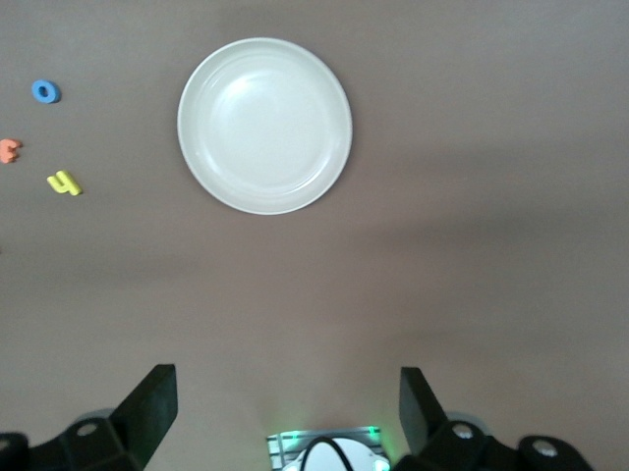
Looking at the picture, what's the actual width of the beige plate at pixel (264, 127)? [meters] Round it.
0.20 meters.

